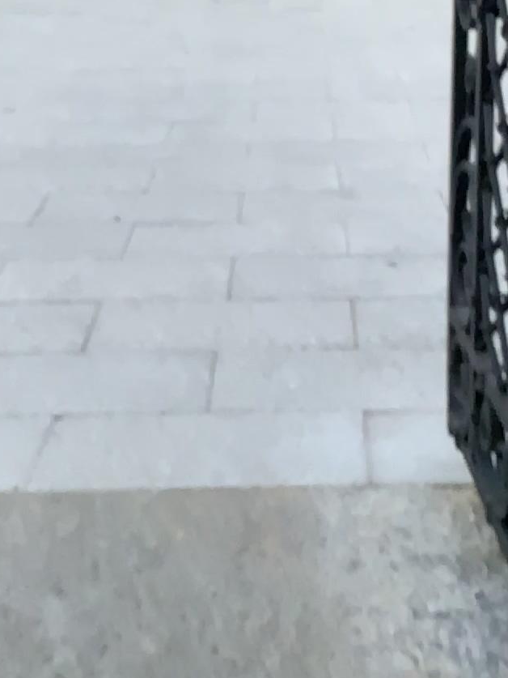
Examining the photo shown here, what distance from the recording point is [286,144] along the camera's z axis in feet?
14.0

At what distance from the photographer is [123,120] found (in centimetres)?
461

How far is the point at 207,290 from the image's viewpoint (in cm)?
312

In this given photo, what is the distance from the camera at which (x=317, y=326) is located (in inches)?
114

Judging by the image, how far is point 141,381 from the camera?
2653 mm

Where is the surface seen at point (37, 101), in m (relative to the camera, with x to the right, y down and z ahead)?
(-0.82, -0.90, 4.88)

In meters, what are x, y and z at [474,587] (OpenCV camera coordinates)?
(0.32, 0.36, 1.94)

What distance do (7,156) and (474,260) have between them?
8.30 feet

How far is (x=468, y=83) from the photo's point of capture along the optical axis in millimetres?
1966

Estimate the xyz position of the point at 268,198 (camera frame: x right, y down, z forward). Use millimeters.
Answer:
(42, -406, 3765)

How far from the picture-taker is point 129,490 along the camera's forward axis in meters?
2.24

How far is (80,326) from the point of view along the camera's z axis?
9.60 ft

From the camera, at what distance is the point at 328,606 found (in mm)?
1900
